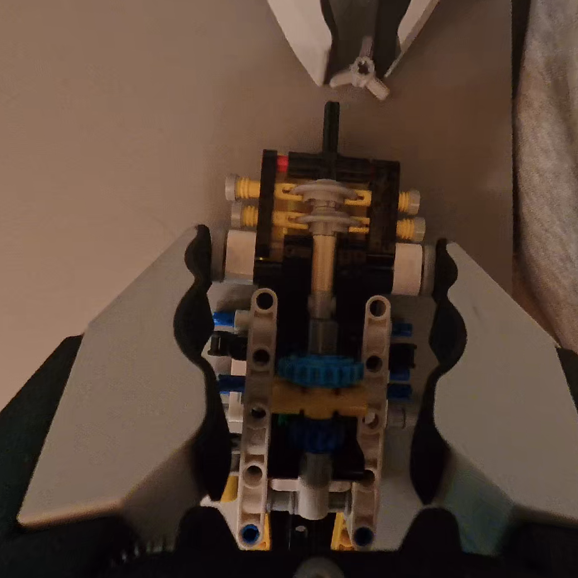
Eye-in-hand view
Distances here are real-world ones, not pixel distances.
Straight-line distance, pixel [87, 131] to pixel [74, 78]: 0.017 meters.
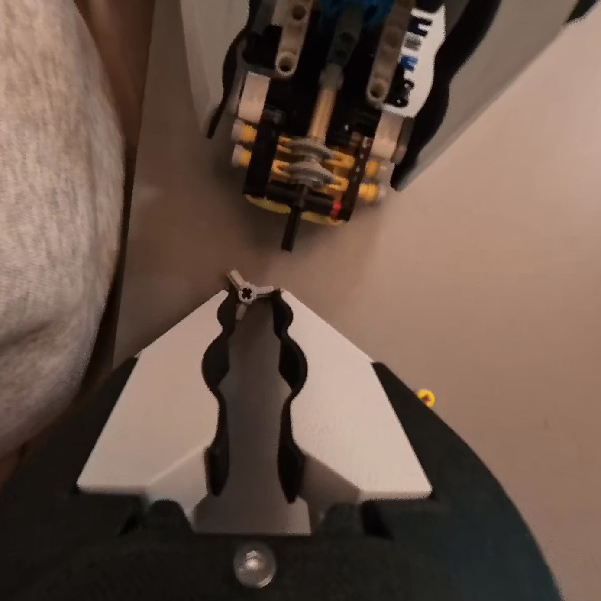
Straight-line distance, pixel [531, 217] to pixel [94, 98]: 0.195 meters.
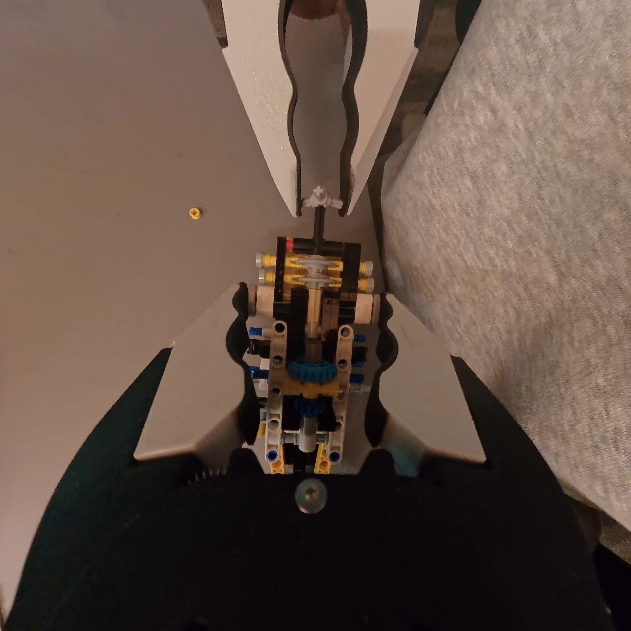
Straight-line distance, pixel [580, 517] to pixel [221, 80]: 0.463 meters.
